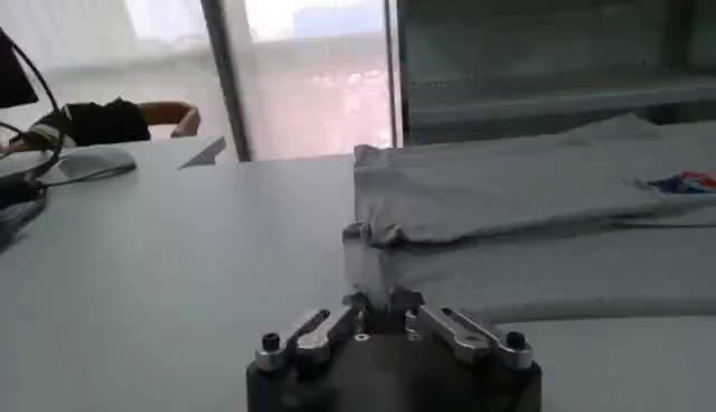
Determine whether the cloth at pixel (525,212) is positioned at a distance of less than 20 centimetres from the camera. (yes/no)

No.

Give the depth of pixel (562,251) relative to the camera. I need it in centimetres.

26.1

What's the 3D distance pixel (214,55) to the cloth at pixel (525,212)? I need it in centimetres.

157.6

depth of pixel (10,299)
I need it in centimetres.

27.4

